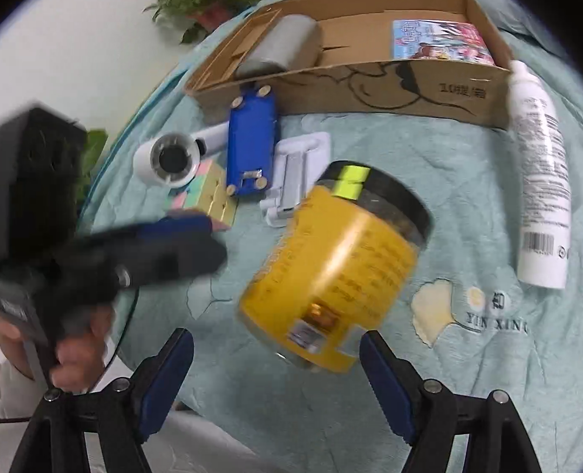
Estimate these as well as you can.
In this image, the depth of point <289, 95> is roughly 27.0 cm.
From the camera's viewpoint, the farther of point <315, 305> and point <234, 98> is point <234, 98>.
The additional distance from the camera to point <175, 85>, beyond point <296, 263>, is 40.5 cm.
Of the pair point <408, 195> and point <340, 113>, the one farther out is point <340, 113>.
